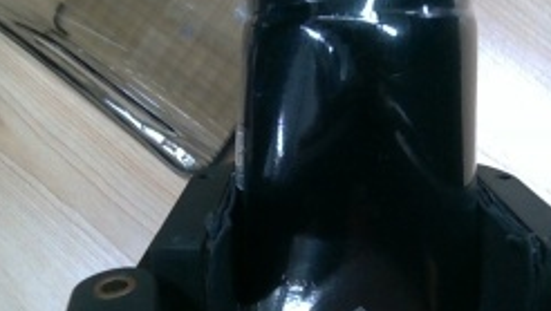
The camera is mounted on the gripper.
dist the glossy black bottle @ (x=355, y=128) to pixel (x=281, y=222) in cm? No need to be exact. 2
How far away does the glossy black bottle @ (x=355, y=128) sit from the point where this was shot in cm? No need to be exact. 8
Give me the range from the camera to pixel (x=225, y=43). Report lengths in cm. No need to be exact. 24
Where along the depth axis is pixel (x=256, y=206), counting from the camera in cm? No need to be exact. 8
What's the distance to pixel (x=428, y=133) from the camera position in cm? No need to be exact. 8
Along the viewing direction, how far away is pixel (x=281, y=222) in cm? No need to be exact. 8
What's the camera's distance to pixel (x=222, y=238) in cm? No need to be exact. 8
